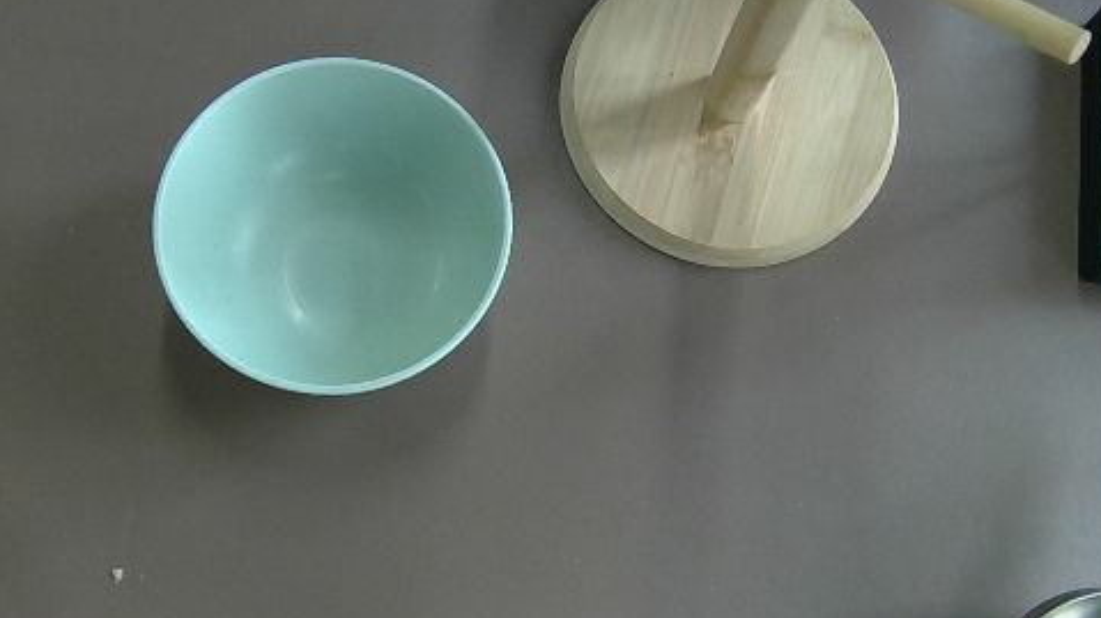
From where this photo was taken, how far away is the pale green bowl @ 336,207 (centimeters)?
45.0

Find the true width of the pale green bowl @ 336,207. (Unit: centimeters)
13.3

